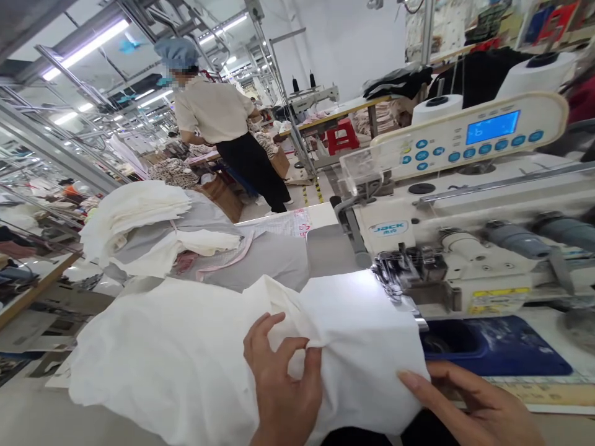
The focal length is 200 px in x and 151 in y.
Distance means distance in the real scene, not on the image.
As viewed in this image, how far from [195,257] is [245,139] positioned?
1.217 metres

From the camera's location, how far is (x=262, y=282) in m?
0.401

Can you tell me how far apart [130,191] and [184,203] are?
12.6 cm

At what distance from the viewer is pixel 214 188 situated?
1.768 meters

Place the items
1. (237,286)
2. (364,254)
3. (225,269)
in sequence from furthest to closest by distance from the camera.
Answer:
(225,269), (237,286), (364,254)

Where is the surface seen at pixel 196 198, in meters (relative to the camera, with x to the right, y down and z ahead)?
(-0.313, -0.099, 0.582)

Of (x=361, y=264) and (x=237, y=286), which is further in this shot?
(x=237, y=286)

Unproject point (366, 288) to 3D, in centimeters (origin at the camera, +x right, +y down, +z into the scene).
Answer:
(8.5, 10.9, 25.1)

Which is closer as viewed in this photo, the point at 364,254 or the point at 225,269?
the point at 364,254

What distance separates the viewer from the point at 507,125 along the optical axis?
19.8cm

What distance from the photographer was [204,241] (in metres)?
0.499

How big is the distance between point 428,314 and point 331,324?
0.430 ft

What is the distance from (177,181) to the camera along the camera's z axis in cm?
170.1

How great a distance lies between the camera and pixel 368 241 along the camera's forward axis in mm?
202

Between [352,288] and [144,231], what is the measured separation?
0.493m

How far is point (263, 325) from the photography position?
0.253m

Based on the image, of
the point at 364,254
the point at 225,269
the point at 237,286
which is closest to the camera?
the point at 364,254

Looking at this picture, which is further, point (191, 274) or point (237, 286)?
point (191, 274)

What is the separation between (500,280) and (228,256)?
0.527 meters

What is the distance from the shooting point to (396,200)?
0.181 m

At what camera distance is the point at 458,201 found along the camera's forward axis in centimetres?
19.8

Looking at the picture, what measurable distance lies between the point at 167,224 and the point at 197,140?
1.098m

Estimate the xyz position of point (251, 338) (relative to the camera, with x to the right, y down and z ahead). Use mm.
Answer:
(-58, 194, 241)
